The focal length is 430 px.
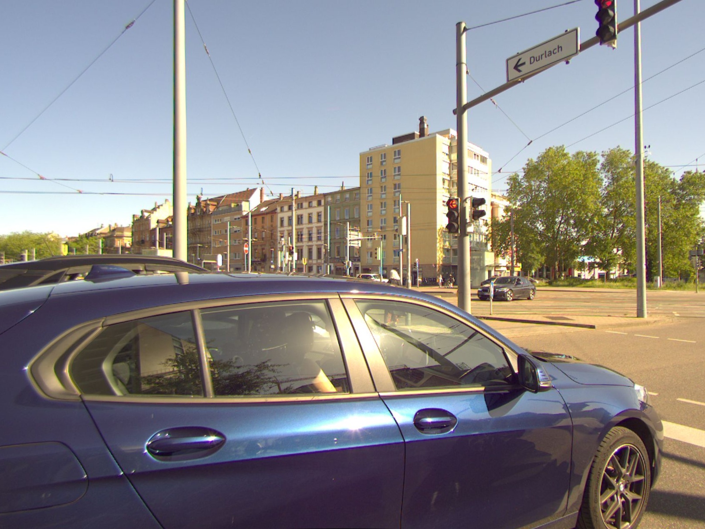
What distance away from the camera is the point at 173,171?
333 inches

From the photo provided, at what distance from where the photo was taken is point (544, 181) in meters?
66.2

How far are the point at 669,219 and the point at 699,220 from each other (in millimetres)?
7052

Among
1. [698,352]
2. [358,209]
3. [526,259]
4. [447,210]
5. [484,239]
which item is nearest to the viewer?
[698,352]

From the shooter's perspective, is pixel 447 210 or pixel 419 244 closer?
pixel 447 210

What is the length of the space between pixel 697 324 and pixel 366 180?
66851mm

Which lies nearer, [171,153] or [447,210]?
[171,153]

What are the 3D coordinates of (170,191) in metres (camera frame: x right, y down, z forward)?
(-3.58, -1.38, 8.47)

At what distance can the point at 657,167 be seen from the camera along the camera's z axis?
240ft

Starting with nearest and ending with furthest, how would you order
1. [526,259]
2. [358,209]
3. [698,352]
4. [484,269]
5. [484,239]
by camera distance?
[698,352] → [484,269] → [526,259] → [484,239] → [358,209]

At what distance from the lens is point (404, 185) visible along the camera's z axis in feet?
236

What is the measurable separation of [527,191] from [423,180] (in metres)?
18.3

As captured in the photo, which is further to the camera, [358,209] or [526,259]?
[358,209]

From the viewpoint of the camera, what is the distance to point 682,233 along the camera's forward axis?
64987mm

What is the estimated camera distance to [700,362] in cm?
736

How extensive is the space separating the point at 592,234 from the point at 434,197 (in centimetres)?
2367

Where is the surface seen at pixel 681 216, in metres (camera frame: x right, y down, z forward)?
(46.80, -6.60, 62.71)

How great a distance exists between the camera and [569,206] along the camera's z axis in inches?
2433

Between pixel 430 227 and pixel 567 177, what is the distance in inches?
786

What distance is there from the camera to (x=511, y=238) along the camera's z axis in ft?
202

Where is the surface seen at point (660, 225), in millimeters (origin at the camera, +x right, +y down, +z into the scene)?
(42959, -5256, 61348)

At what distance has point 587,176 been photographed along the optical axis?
59.9 metres

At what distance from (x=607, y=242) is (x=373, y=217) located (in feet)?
117
